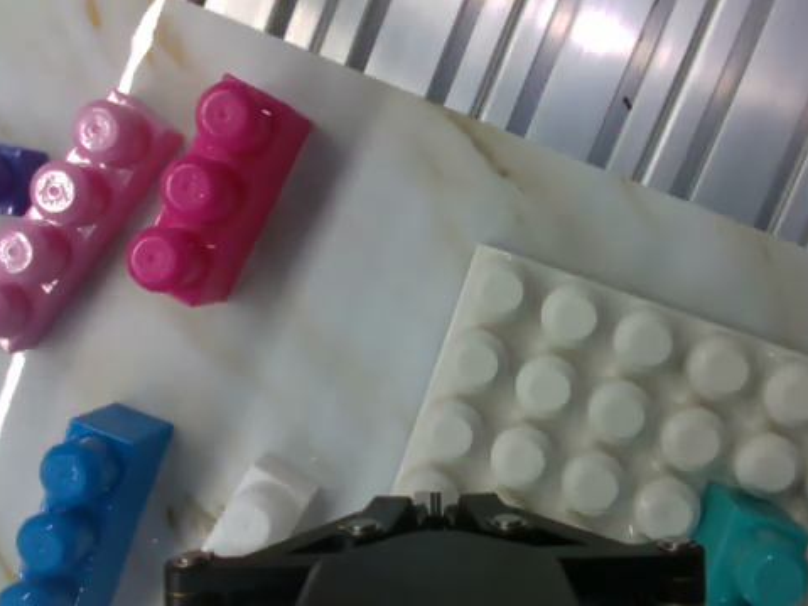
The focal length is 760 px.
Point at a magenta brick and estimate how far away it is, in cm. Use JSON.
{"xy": [220, 184], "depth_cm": 30.3}
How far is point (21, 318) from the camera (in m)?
0.339
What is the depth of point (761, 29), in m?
0.343
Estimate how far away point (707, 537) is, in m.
0.313
